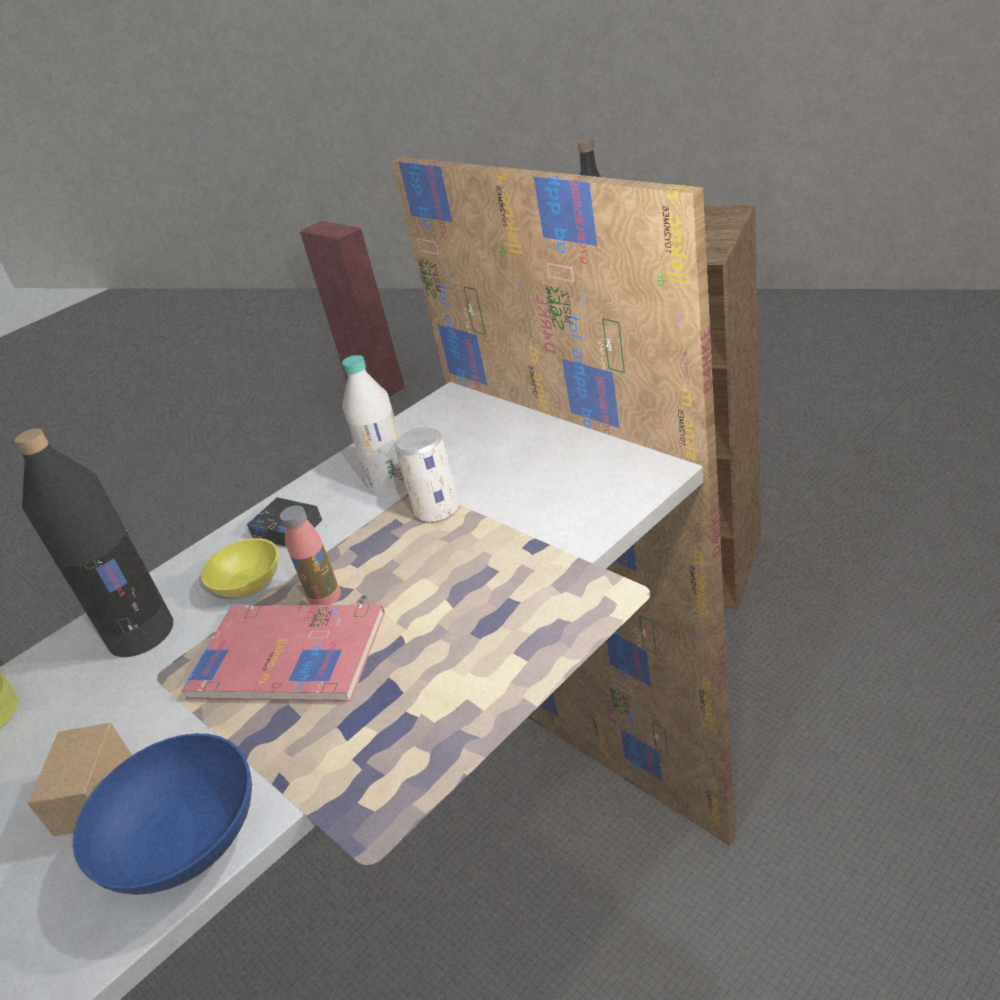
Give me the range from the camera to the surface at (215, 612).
Approx. 47.5 in
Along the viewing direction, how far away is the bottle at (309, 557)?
Approx. 44.4 in
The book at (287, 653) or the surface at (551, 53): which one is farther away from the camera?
The surface at (551, 53)
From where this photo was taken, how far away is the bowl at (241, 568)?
Approx. 49.8 in
